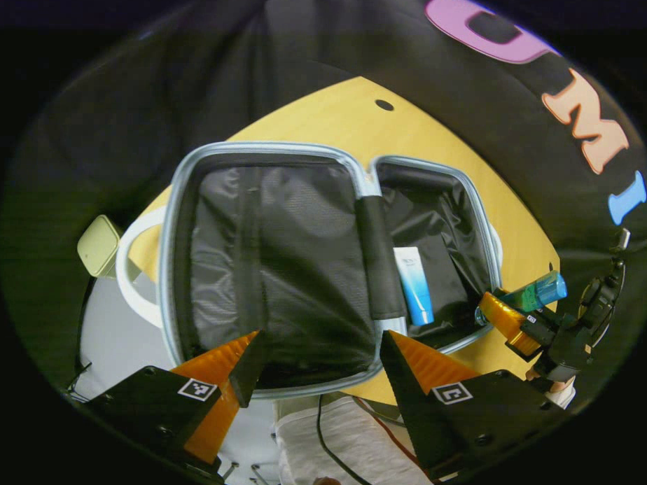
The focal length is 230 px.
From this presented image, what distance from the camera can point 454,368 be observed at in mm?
81

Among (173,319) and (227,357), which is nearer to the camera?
(227,357)

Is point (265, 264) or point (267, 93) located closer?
point (265, 264)

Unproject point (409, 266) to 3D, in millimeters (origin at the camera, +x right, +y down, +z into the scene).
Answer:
(127, 41, 311)

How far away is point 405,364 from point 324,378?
15.7 centimetres

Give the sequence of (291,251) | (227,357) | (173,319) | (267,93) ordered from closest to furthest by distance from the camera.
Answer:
(227,357)
(173,319)
(291,251)
(267,93)

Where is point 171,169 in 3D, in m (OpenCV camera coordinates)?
(-0.656, -0.357, 0.755)

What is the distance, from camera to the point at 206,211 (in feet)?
0.78

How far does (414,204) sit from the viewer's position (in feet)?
1.19

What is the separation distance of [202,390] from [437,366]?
109 mm

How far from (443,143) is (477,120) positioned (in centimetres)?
15.3

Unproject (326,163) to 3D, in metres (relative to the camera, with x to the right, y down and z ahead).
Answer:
(0.004, -0.120, 0.282)

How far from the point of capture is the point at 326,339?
21.9 centimetres

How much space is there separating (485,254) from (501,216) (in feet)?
0.91

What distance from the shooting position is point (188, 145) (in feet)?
2.38

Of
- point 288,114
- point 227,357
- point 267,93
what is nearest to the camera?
point 227,357

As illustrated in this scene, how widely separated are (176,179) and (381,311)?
28.2cm

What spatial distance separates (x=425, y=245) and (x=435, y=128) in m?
0.45

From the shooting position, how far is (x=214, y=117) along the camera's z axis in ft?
2.29

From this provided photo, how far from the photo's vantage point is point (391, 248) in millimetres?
246

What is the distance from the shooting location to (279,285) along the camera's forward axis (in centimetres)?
21.8

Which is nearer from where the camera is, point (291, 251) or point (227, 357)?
point (227, 357)

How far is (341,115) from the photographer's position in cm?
41.5
